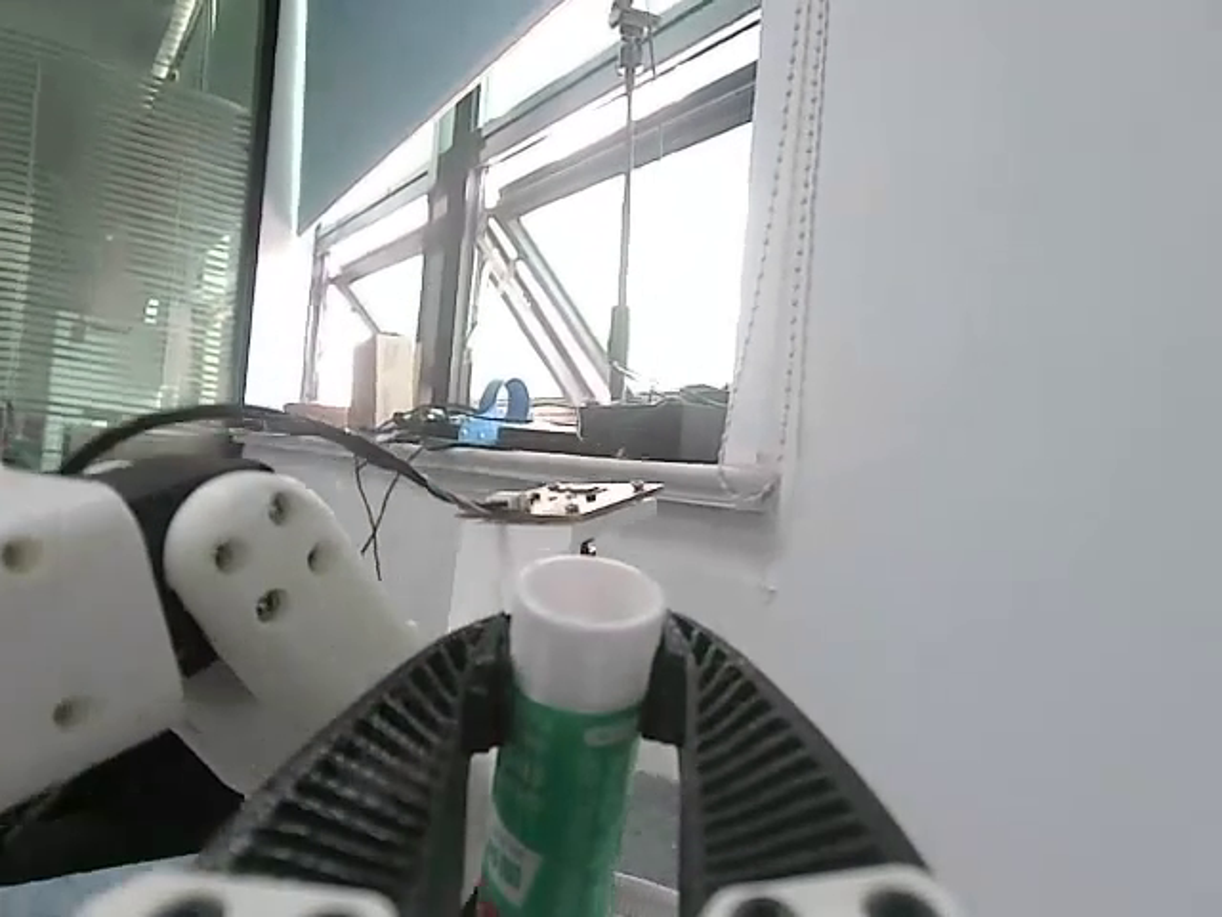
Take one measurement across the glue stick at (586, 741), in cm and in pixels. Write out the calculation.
Real span ≈ 1.8 cm
Edge pixels: (510, 733), (635, 747)
Span in pixels = √((635 − 510)² + (747 − 733)²) = 126 px
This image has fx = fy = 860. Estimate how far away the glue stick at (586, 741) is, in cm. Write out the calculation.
Depth = focal length × real span ÷ span in pixels = 860 × 1.8 ÷ 126 = 12.3 cm
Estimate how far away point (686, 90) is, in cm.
104.2
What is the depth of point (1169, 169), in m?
0.447
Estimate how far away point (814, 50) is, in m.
0.664
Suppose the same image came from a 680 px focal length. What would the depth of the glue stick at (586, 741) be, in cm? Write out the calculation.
Depth = focal length × real span ÷ span in pixels = 680 × 1.8 ÷ 126 = 9.7 cm
